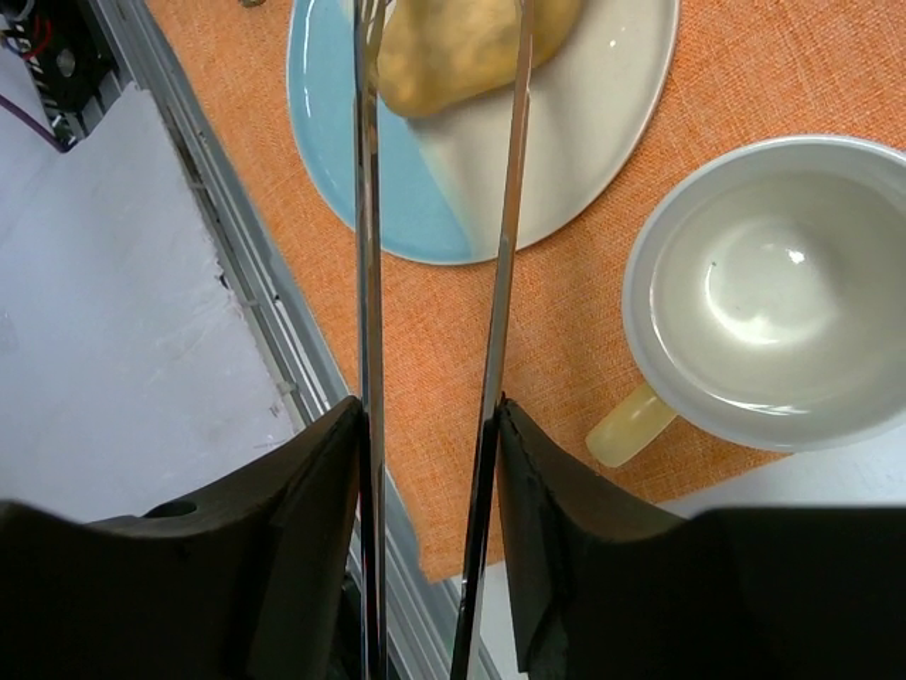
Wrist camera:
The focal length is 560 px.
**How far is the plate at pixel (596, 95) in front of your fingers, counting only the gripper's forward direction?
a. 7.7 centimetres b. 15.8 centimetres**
b

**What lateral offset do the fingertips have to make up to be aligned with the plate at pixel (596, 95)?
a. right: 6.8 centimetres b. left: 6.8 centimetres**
a

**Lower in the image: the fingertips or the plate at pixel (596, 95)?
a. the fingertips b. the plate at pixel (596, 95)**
a

